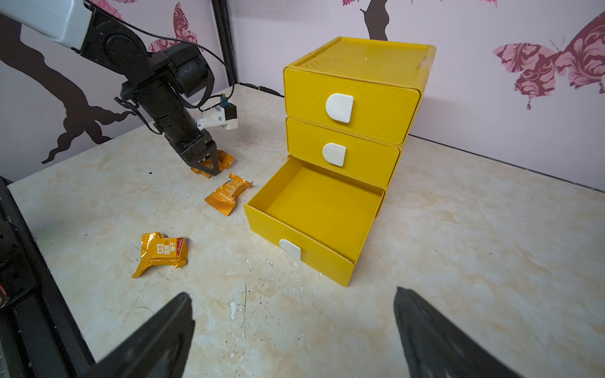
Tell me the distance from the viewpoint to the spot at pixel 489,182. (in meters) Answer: 0.455m
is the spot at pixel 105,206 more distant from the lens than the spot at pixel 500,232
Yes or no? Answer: Yes
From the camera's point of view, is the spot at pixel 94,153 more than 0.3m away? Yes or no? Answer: Yes
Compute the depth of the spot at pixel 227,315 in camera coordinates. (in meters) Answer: 0.289m
